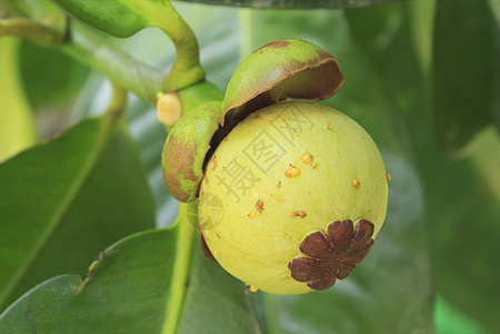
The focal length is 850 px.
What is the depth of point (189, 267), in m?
0.27
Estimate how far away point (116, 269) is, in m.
0.27
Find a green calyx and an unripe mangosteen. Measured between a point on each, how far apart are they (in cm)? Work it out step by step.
Green calyx: pixel (245, 99), depth: about 21.7 cm
Unripe mangosteen: pixel (280, 173), depth: about 21.7 cm
Gap across the image: about 2.1 cm
Depth gap = 21.7 - 21.7 = 0.0 cm
Straight-line distance = sqrt(gap across the image^2 + depth gap^2) = sqrt(2.1^2 + 0.0^2) = 2.1 cm
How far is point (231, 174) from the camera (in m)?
0.22
